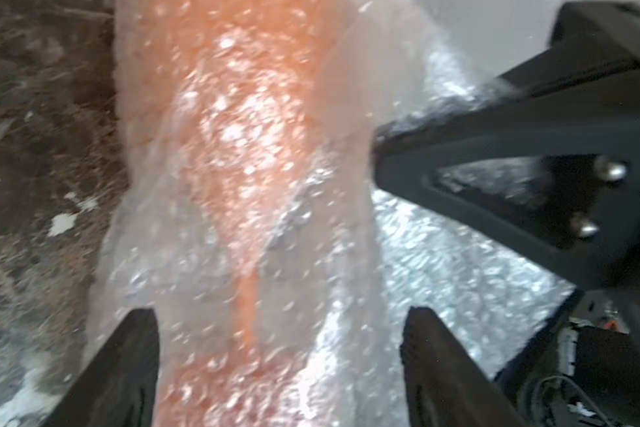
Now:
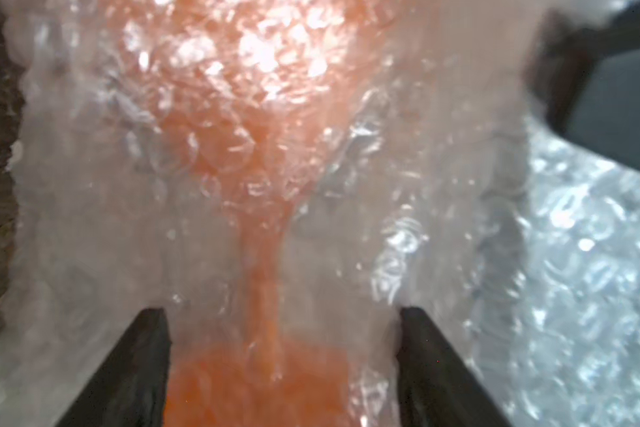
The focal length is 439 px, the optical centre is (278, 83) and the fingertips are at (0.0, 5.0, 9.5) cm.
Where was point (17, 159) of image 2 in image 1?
[61, 227]
